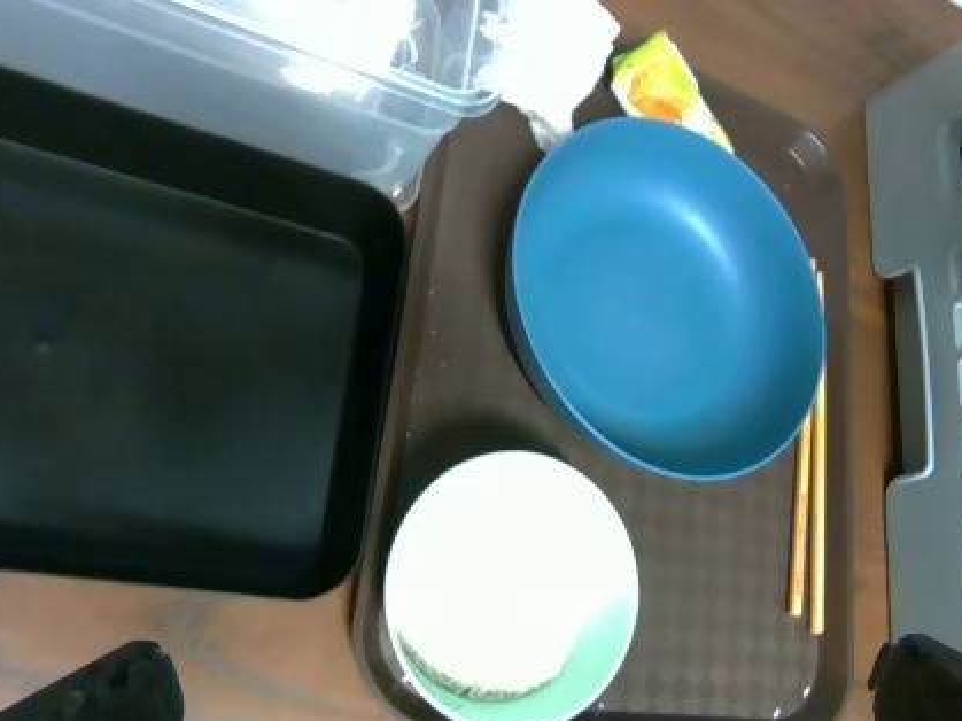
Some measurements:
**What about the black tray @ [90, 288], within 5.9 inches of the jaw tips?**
No

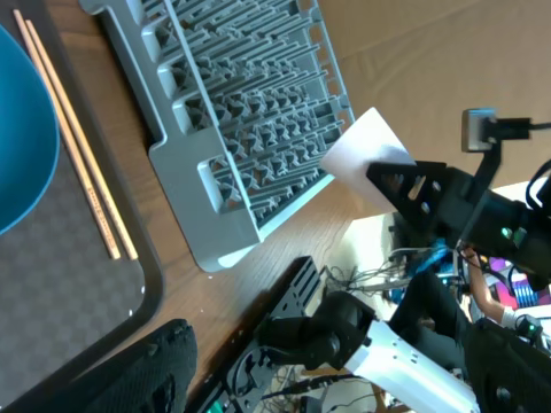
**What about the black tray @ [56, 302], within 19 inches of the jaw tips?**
Yes

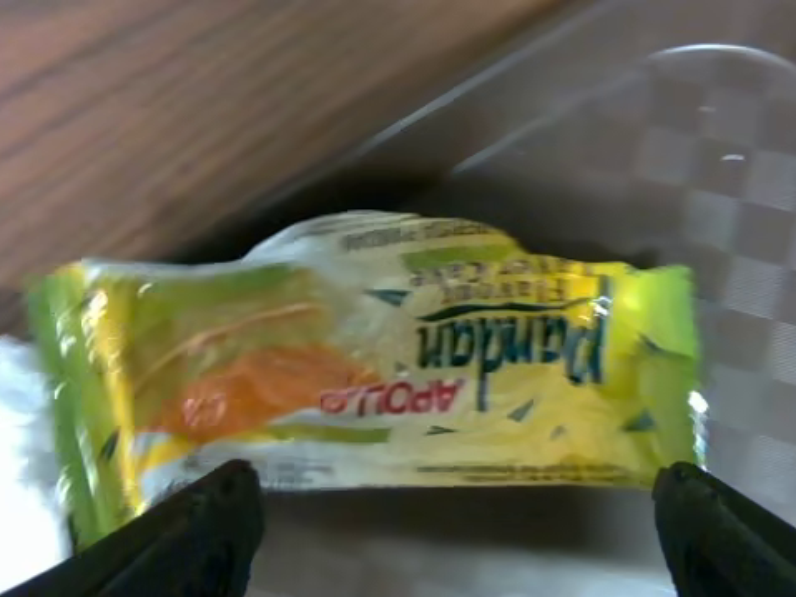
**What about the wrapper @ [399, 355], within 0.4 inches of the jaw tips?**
No

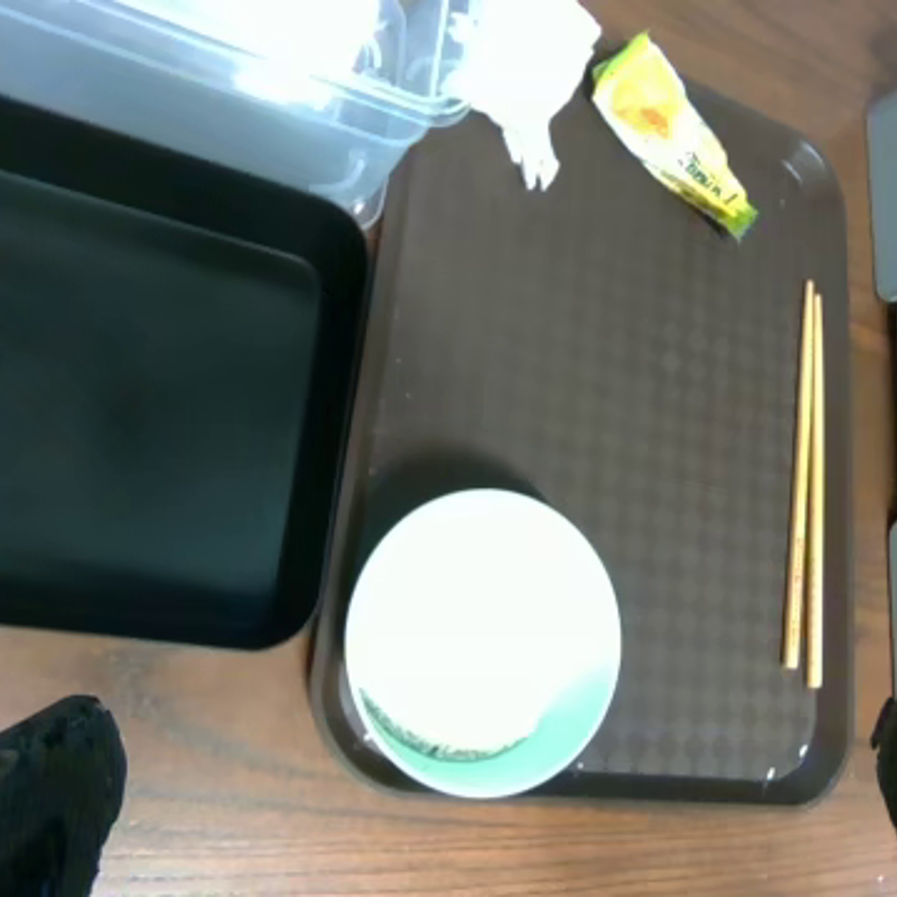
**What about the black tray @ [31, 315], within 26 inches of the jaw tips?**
Yes

